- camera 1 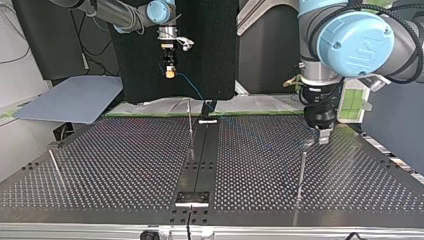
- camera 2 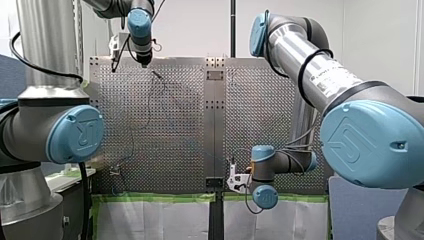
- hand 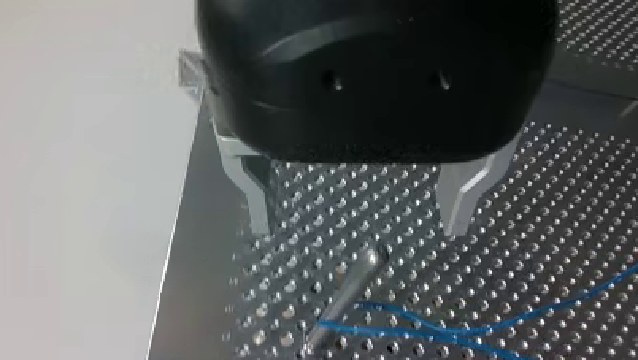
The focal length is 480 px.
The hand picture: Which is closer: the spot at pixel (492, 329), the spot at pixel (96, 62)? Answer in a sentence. It looks like the spot at pixel (492, 329) is nearer.
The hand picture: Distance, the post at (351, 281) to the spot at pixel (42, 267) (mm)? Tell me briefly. roughly 237 millimeters
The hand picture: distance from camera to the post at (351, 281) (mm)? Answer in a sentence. I'd estimate 243 millimeters.
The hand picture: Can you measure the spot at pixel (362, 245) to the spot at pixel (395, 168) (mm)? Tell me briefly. Straight line: 88 millimeters.
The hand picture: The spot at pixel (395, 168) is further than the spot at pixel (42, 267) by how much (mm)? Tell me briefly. Around 106 millimeters, I think.
